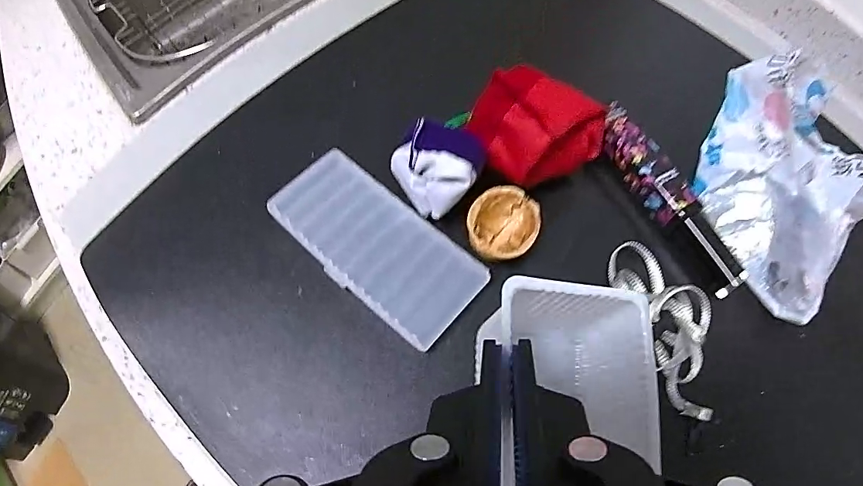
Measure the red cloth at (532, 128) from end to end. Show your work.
True span ≈ 6.3 cm
Edges: (480, 96), (587, 161)
Apparent span = √((587 − 480)² + (161 − 96)²) = 125 px
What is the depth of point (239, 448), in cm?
17.3
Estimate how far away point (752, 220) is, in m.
0.24
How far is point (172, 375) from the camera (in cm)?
18.1
